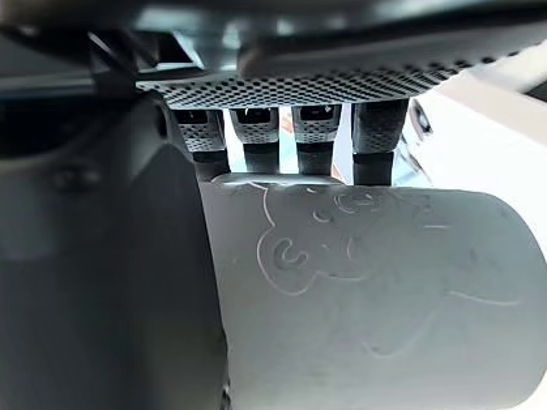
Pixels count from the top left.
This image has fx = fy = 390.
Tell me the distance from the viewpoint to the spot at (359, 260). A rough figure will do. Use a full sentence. The spot at (359, 260) appears at a camera distance of 8 centimeters.
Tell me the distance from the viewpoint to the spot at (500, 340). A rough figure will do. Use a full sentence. The spot at (500, 340) appears at a camera distance of 8 centimeters.
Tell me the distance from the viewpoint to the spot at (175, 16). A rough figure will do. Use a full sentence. The spot at (175, 16) appears at a camera distance of 5 centimeters.
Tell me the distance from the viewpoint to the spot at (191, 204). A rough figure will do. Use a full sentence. The spot at (191, 204) appears at a camera distance of 6 centimeters.
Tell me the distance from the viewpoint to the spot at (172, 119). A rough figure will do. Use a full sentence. The spot at (172, 119) appears at a camera distance of 6 centimeters.
